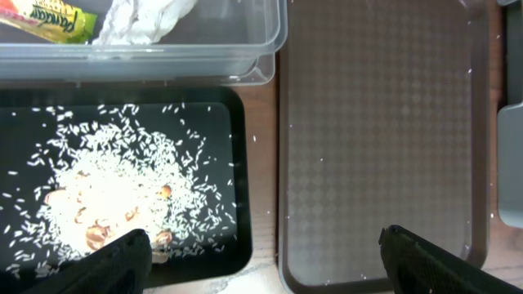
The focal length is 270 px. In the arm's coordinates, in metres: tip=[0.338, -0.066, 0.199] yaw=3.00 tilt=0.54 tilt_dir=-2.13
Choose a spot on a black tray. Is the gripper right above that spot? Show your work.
Black tray: pixel (218, 123)
Where the gripper would land: (218, 184)
Offset right in the picture ~ -0.002 m
Offset up in the picture ~ 0.067 m
Picture right, in the arm's axes = (cos(yaw), sin(yaw)) = (cos(3.00), sin(3.00)) = (-0.990, 0.141)
Picture up, in the arm's axes = (-sin(yaw), cos(yaw)) = (-0.141, -0.990)
Move = offset right * picture right + offset up * picture up = -0.002 * (-0.990, 0.141) + 0.067 * (-0.141, -0.990) = (-0.007, -0.067) m
New position = tip + move = (0.338, -0.066) + (-0.007, -0.067) = (0.331, -0.133) m
Length of the move = sqrt((-0.007)**2 + (-0.067)**2) = 0.067 m
Lined up (within 0.02 m)? 0.067 >= 0.02, so no
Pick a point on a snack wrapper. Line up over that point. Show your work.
Snack wrapper: pixel (50, 19)
Where the gripper would land: (218, 184)
Offset right in the picture ~ -0.159 m
Offset up in the picture ~ 0.157 m
Picture right, in the arm's axes = (cos(yaw), sin(yaw)) = (cos(3.00), sin(3.00)) = (-0.990, 0.141)
Picture up, in the arm's axes = (-sin(yaw), cos(yaw)) = (-0.141, -0.990)
Move = offset right * picture right + offset up * picture up = -0.159 * (-0.990, 0.141) + 0.157 * (-0.141, -0.990) = (0.135, -0.178) m
New position = tip + move = (0.338, -0.066) + (0.135, -0.178) = (0.473, -0.244) m
Length of the move = sqrt(0.135**2 + (-0.178)**2) = 0.223 m
Lined up before the move (within 0.02 m)? 0.223 >= 0.02, so no
